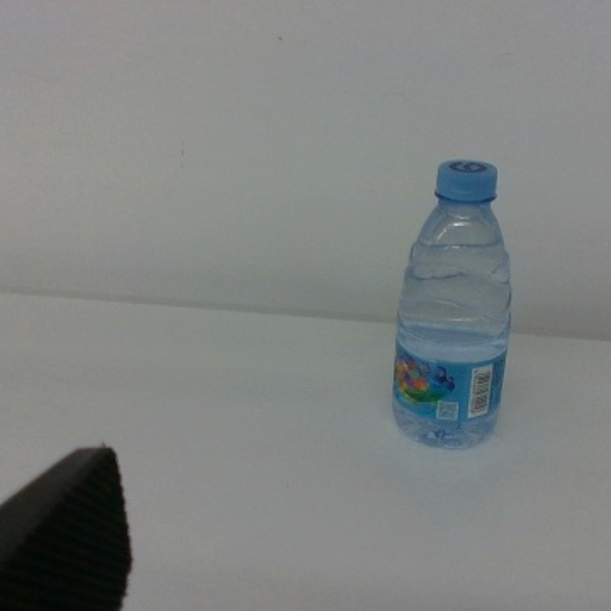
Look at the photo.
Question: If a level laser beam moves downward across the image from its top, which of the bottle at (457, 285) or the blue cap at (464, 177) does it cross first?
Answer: The blue cap.

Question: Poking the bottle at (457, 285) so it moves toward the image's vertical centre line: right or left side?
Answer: Right.

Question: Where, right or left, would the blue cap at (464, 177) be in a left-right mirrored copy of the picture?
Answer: Left.

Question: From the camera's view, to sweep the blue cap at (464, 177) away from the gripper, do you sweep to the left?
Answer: No.

